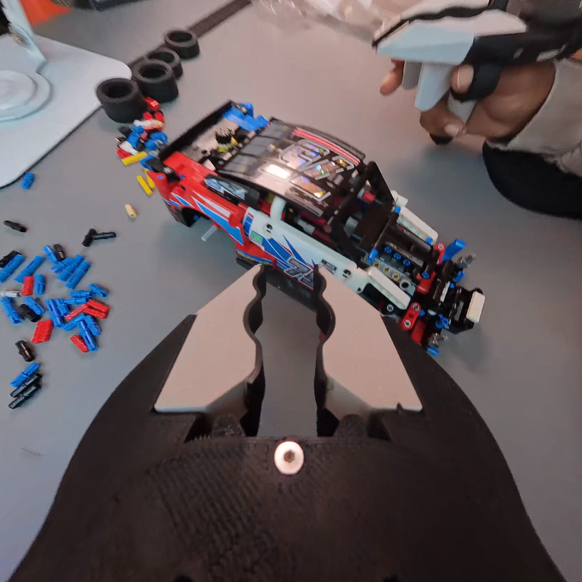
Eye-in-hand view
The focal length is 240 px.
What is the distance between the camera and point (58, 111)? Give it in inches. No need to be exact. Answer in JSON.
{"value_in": 10}
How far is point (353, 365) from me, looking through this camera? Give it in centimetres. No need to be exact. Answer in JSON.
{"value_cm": 8}
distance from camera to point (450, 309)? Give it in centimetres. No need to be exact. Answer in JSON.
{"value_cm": 20}
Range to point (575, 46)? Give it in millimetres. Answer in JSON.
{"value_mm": 192}
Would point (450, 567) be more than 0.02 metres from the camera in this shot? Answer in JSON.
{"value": true}
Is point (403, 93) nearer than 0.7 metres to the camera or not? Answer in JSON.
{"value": true}
